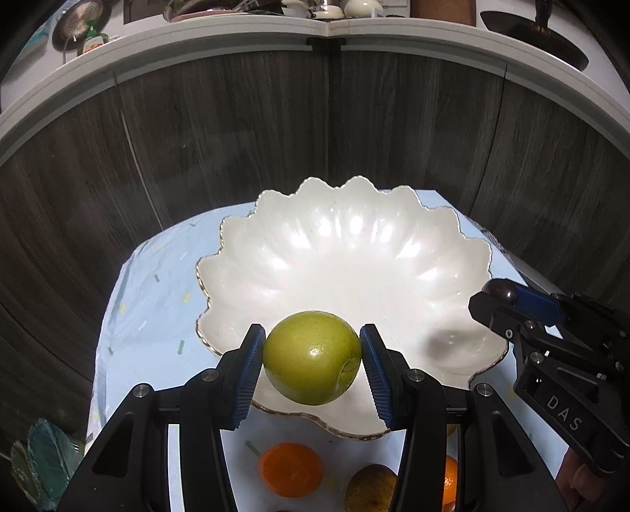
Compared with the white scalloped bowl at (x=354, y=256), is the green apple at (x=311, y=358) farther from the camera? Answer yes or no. No.
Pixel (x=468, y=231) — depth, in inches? About 12.4 inches from the camera.
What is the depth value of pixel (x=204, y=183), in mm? Around 402 millimeters.
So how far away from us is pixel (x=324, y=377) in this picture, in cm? It's about 9.3 centimeters away.
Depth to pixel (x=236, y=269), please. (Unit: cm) 22.7 centimeters, roughly.
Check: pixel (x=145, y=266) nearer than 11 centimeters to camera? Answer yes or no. No.
